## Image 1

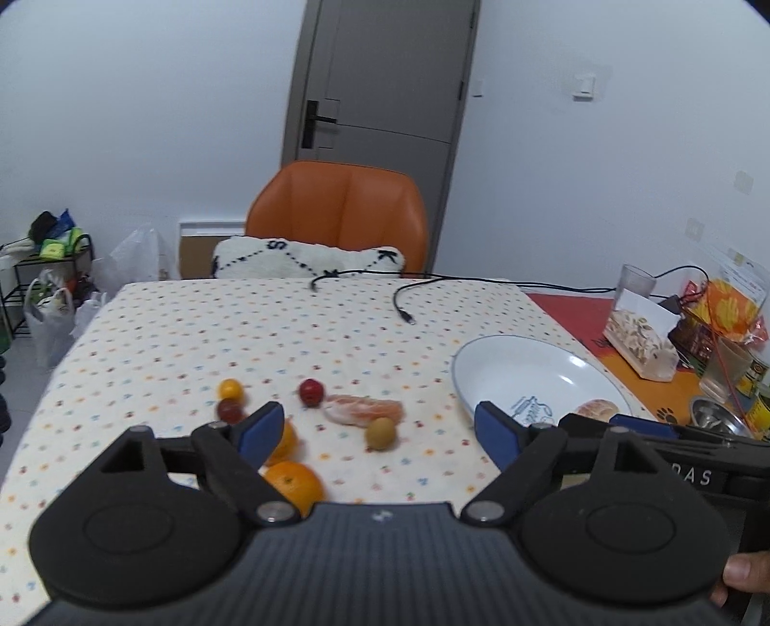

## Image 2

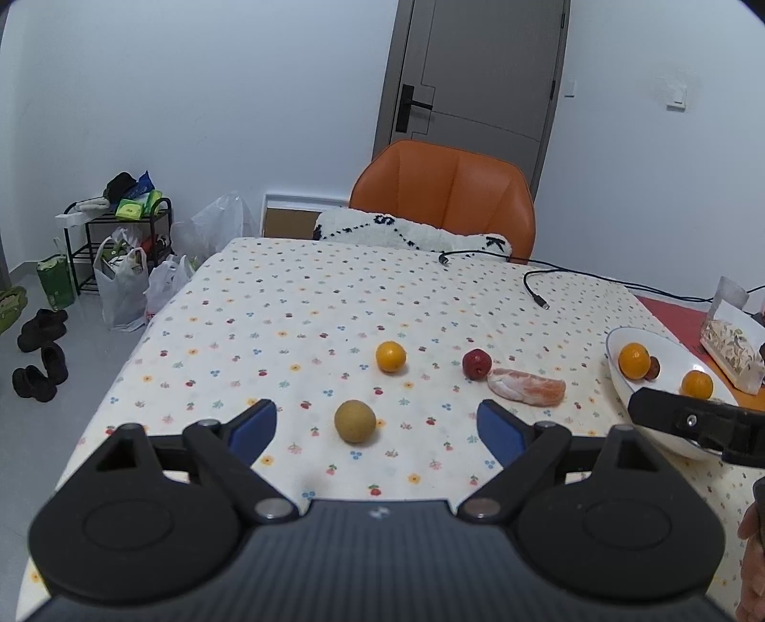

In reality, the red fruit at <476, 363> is twenty-six millimetres wide.
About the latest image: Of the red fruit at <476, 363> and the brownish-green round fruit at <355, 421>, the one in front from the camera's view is the brownish-green round fruit.
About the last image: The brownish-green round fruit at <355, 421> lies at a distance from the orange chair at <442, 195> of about eight hundred eighteen millimetres.
